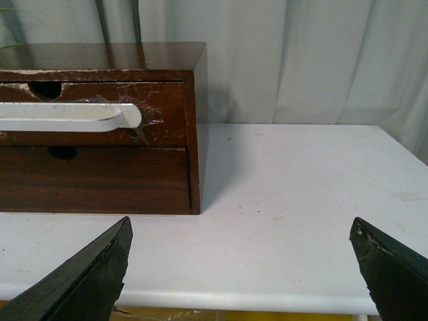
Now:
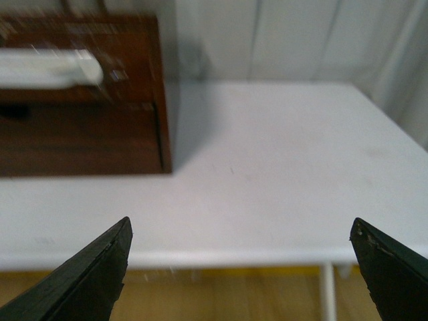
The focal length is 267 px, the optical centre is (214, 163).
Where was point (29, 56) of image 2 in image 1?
[81, 105]
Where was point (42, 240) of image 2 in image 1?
hidden
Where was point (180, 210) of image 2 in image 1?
[206, 249]
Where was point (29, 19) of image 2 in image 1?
[85, 75]
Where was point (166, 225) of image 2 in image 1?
[193, 264]
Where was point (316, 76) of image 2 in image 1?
[341, 119]
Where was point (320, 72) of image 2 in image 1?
[345, 115]
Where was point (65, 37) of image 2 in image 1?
[112, 89]
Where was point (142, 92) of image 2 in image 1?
[175, 136]
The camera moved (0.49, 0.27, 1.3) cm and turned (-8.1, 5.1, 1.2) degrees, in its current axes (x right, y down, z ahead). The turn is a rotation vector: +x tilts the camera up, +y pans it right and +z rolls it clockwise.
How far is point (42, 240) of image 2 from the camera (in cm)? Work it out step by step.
Match in image 1: hidden, so can't triangulate
Depth by eye: about 29.4 cm
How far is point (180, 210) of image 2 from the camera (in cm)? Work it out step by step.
Match in image 1: (206, 249)
Lens distortion: small
Corrected for the turn = (206, 249) rotated by (8.1, -5.1, -1.2) degrees = (184, 210)
Parallax in x = 184 - 180 = 4 px, too small to triangulate
Depth by eye: about 33.3 cm
